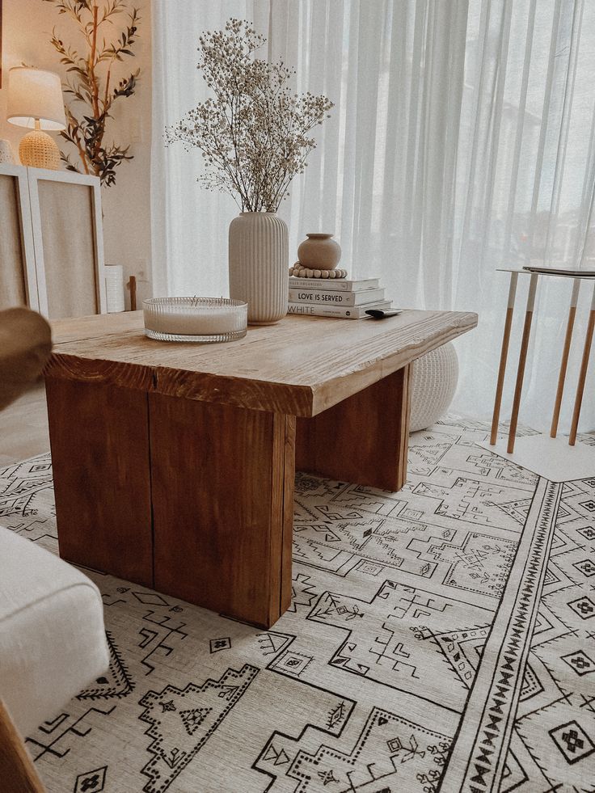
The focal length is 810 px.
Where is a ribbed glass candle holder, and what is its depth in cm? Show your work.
Pixel: (195, 318)
Edges: (144, 317), (246, 320)
Span in pixels = √((246 − 144)² + (320 − 317)²) = 102 px
True span ≈ 21.0 cm
Depth = focal length × true span ÷ span in pixels = 810 × 21.0 ÷ 102 = 166.8 cm
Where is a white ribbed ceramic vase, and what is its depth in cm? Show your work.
Pixel: (259, 265)
Edges: (255, 212), (265, 324)
Span in pixels = √((265 − 255)² + (324 − 212)²) = 112 px
True span ≈ 26.4 cm
Depth = focal length × true span ÷ span in pixels = 810 × 26.4 ÷ 112 = 190.9 cm
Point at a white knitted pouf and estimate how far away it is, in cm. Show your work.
Pixel: (432, 385)
Edges: (415, 431), (449, 342)
Span in pixels = √((449 − 415)² + (431 − 342)²) = 95 px
True span ≈ 30.6 cm
Depth = focal length × true span ÷ span in pixels = 810 × 30.6 ÷ 95 = 260.9 cm
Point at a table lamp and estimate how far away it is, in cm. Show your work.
Pixel: (36, 114)
Edges: (29, 66), (44, 167)
Span in pixels = √((44 − 29)² + (167 − 66)²) = 102 px
True span ≈ 41.0 cm
Depth = focal length × true span ÷ span in pixels = 810 × 41.0 ÷ 102 = 325.6 cm
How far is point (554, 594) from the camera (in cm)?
170.0
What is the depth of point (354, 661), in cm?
149.9
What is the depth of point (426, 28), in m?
2.781
